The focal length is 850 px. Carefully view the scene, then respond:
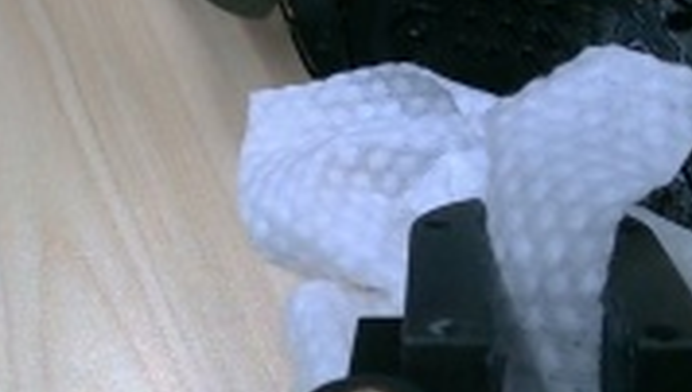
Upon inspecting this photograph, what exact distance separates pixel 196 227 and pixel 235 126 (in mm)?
27

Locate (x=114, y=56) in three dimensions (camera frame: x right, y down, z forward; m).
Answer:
(-0.055, -0.033, 0.210)

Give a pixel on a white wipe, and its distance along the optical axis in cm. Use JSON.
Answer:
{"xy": [491, 180], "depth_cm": 8.5}

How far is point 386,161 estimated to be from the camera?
3.89 inches

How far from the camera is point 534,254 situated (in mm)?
80

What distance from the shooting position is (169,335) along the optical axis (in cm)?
16.3

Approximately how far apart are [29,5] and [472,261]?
18.2cm

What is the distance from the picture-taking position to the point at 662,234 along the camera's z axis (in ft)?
0.29

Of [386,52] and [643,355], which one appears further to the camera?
[386,52]

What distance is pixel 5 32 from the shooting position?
0.728ft

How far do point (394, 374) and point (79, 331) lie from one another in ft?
0.35

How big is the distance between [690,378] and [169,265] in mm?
123

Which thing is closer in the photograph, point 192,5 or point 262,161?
point 262,161

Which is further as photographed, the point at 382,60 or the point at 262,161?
the point at 382,60

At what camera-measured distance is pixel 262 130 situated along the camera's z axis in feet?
0.37

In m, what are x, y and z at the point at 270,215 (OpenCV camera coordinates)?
(-0.009, 0.002, 0.101)

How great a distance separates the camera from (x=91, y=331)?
0.17 metres

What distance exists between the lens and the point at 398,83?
0.349ft
